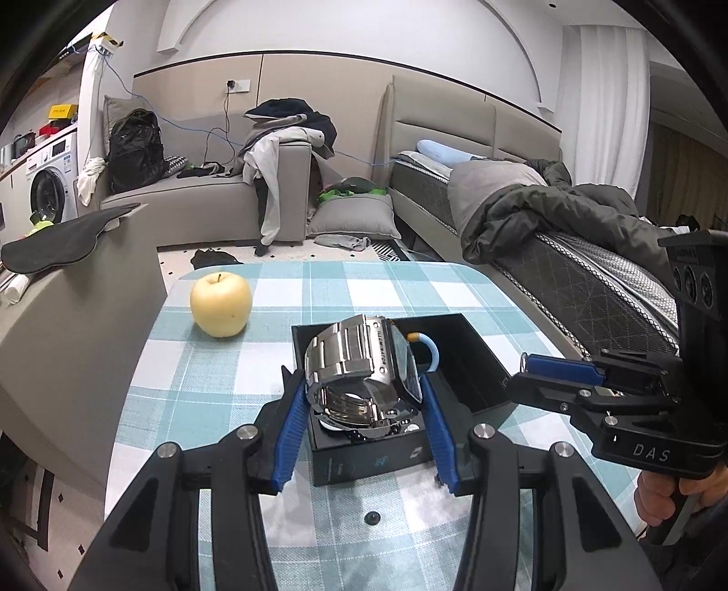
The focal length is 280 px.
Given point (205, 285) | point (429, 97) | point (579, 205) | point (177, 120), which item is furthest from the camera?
point (429, 97)

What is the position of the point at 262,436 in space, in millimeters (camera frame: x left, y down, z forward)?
(31, 38, 75)

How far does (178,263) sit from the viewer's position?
1105 millimetres

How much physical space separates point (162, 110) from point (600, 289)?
2.38 meters

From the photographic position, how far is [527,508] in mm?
173

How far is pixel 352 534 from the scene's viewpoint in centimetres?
15.9

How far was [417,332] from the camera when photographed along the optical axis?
0.910 feet

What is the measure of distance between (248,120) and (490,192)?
1.43m

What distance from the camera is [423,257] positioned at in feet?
4.64

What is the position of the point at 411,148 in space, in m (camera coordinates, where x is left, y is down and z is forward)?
(-0.321, -1.090, 1.643)

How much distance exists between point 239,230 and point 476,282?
3.665 ft

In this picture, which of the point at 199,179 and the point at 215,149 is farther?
the point at 215,149

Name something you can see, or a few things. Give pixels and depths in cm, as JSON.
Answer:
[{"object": "silver digital watch", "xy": [361, 363], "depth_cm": 8.9}, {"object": "open black box", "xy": [473, 368], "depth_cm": 26.1}, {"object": "checked tablecloth", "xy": [191, 400], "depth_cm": 22.9}, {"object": "yellow apple", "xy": [222, 303], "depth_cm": 26.9}]

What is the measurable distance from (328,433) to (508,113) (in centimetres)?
253.1

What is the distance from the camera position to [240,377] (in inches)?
10.47

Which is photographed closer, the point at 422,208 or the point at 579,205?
the point at 579,205

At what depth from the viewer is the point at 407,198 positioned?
1.47m

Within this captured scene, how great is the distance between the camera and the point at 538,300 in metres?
0.70
